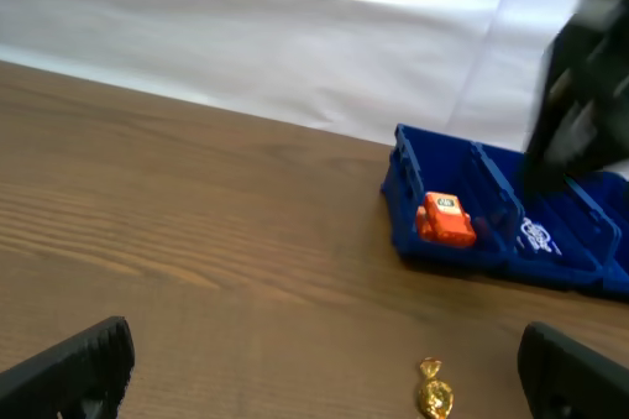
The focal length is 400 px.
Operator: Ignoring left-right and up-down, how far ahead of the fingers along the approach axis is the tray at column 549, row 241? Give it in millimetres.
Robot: I'd say 289 millimeters.
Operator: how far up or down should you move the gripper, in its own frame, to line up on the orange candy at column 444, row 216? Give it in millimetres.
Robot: Shift 119 millimeters down.
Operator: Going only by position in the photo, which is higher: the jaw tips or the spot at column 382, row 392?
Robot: In the photo, the jaw tips appear higher than the spot at column 382, row 392.
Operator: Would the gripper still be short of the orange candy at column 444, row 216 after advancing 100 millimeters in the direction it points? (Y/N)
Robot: Y
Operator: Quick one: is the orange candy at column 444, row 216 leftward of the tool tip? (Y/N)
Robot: N
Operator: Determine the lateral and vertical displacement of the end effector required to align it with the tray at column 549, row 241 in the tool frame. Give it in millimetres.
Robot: Shift 219 millimeters right and 148 millimeters down.
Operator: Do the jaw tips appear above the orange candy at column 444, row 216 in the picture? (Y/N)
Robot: N.
